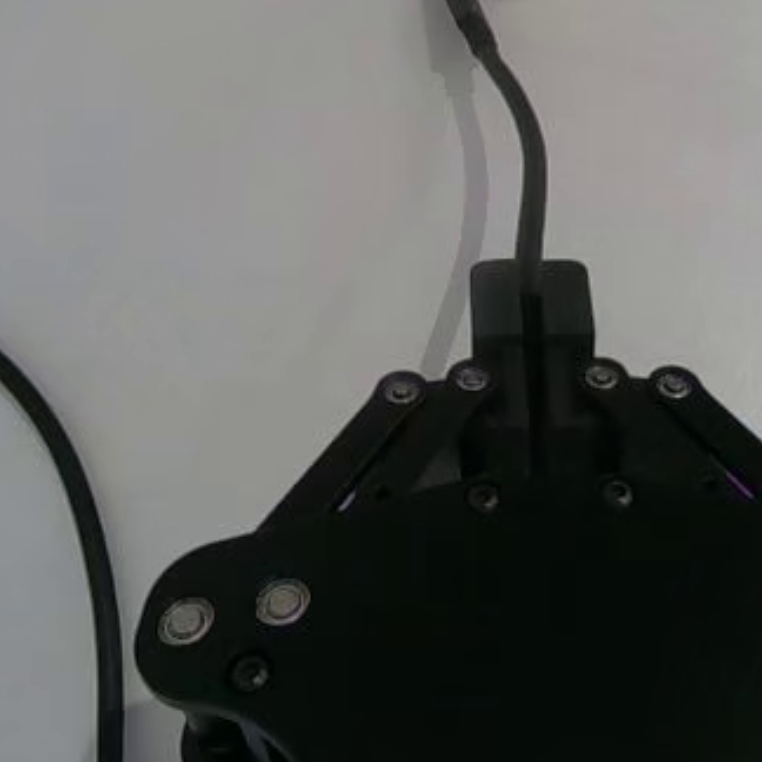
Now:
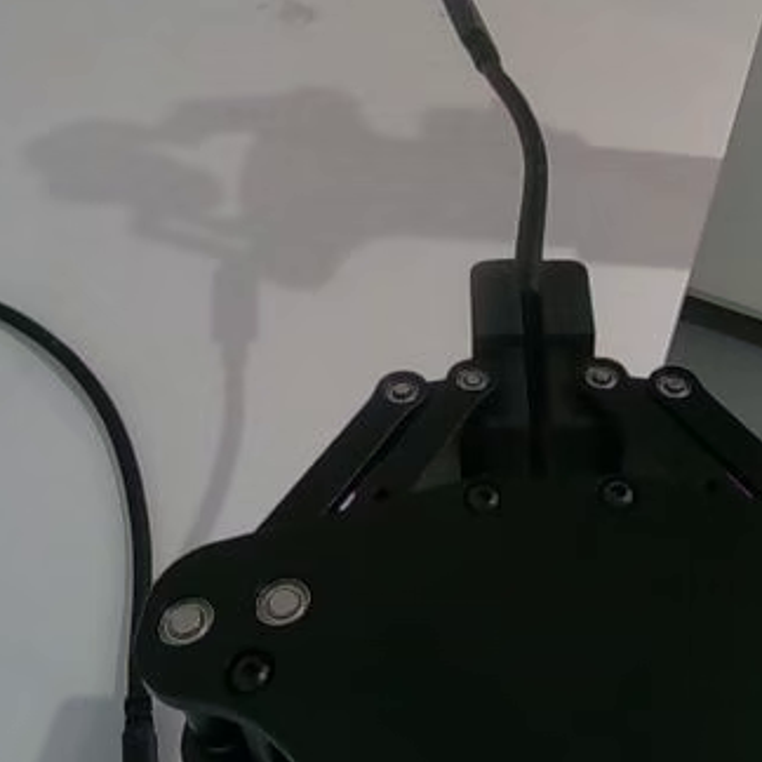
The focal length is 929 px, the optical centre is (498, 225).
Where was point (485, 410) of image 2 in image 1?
on the gripper
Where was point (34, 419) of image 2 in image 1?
out of view
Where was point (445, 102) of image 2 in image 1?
out of view
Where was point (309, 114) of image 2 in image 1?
out of view
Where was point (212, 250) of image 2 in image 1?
[177, 153]
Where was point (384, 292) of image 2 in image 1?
[411, 162]
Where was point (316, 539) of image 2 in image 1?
on the gripper
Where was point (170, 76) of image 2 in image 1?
out of view
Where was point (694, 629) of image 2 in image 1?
on the gripper
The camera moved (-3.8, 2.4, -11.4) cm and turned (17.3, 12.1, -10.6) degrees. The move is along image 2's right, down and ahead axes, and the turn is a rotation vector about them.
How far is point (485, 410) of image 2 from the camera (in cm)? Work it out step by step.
In image 1: it moves with the camera, so can't triangulate
Depth ≈ 15.1 cm
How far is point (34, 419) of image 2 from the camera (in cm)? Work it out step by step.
In image 1: out of view, so can't triangulate
Depth ≈ 27.9 cm
